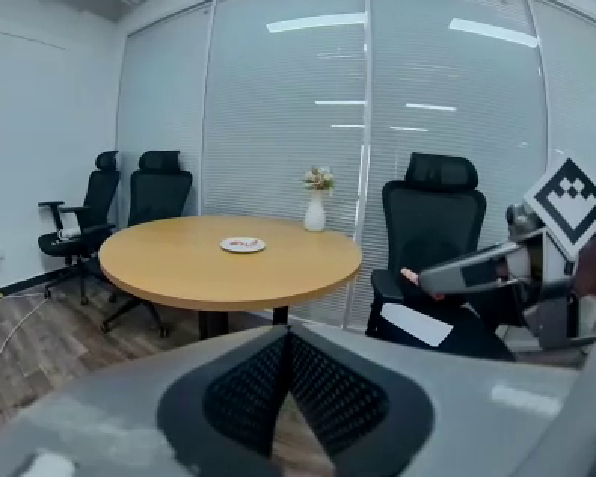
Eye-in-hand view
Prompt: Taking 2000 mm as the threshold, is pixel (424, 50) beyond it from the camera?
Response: no

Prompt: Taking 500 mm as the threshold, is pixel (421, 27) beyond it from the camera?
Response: yes

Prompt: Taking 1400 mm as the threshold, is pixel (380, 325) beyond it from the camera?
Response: no

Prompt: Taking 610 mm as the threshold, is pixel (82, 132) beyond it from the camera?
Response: yes

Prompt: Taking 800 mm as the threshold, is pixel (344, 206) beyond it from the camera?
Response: yes

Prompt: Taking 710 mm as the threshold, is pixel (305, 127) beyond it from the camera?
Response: yes

